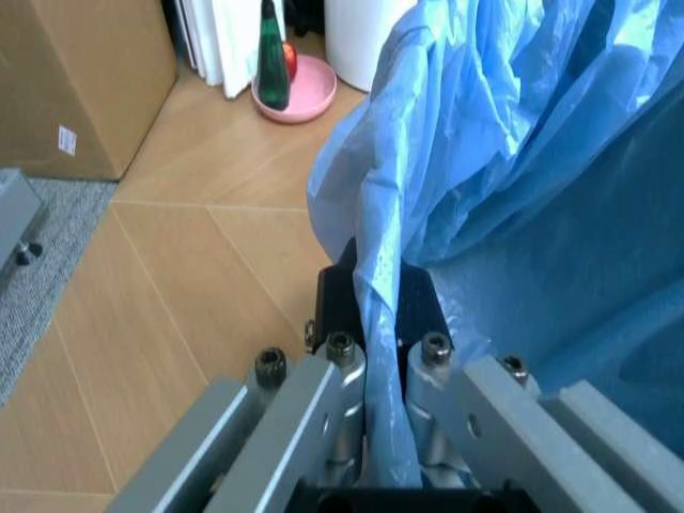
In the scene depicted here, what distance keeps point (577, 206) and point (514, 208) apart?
1.49 inches

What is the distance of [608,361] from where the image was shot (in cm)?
20.9

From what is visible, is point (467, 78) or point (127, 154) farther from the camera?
point (127, 154)

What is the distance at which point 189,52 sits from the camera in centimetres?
88.5

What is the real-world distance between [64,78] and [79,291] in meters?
0.27

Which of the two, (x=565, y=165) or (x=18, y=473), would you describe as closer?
(x=565, y=165)

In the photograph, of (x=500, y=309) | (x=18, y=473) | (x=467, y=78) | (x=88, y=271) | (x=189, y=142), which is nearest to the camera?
(x=467, y=78)

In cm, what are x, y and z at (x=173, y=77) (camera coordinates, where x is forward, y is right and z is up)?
(88.5, -43.0, 34.7)

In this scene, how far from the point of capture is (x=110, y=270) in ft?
1.99

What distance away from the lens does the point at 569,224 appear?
20.6 centimetres

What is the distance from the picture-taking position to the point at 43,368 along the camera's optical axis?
51.6 cm

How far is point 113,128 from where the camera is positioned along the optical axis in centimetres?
68.4

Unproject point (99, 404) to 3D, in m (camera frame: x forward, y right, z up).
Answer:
(0.491, -0.345, -0.159)

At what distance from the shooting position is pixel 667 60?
0.15 meters

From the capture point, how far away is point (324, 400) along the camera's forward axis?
0.08m

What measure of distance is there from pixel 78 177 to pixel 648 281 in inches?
35.05

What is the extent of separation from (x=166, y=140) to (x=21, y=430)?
49.5 centimetres

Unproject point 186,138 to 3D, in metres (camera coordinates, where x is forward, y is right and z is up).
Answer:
(0.793, -0.355, 0.205)

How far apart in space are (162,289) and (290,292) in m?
0.22

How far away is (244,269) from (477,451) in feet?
1.88

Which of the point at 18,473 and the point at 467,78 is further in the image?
the point at 18,473

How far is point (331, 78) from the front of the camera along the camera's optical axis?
88.2 cm

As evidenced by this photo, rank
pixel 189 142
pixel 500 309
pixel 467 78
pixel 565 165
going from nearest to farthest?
pixel 467 78 → pixel 565 165 → pixel 500 309 → pixel 189 142
